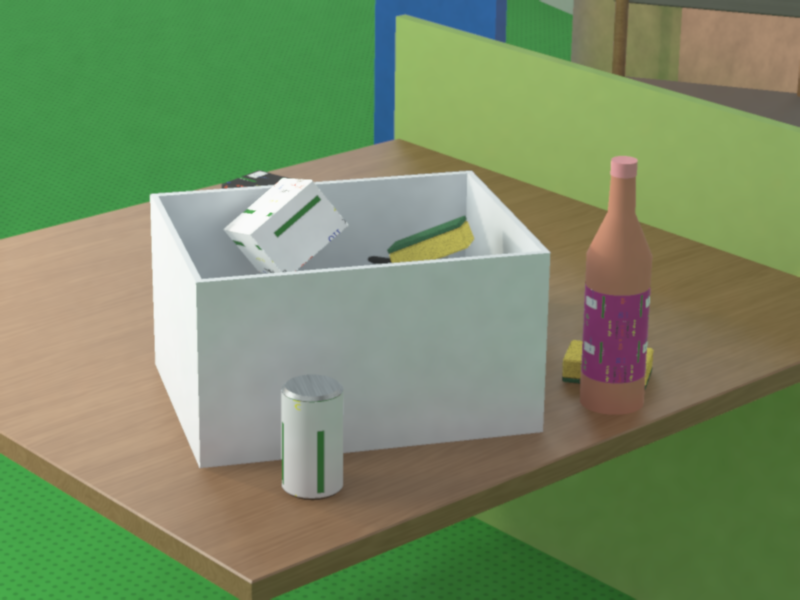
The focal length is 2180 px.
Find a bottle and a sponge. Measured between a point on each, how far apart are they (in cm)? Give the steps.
Bottle: pixel (616, 302), depth: about 250.6 cm
Sponge: pixel (433, 242), depth: about 252.9 cm
Gap in the image plane: about 22.1 cm
Depth gap = 252.9 - 250.6 = 2.3 cm
Distance = sqrt(gap in the image plane^2 + depth gap^2) = sqrt(22.1^2 + 2.3^2) = 22.2 cm
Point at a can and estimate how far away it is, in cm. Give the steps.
Location: (312, 437)
Edges: (312, 375), (312, 499)
Apparent size = 499 - 375 = 124 px
Actual size: about 13.3 cm
Depth = focal length * actual size / apparent size = 2180 * 13.3 / 124 = 233.8 cm
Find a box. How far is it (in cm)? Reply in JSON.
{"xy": [286, 226], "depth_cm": 247.1}
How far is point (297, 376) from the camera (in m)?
2.35
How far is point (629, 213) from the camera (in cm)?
249.2
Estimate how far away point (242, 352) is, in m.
2.37
